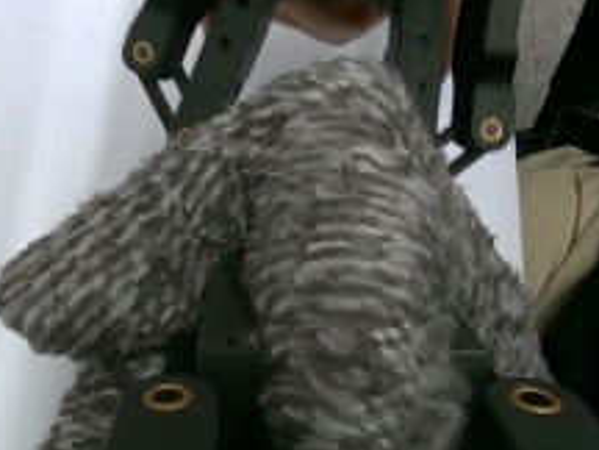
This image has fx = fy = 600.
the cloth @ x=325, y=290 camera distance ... 7.1 cm.
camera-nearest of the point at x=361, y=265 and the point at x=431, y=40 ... The point at x=361, y=265.
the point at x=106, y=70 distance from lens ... 29.3 cm.
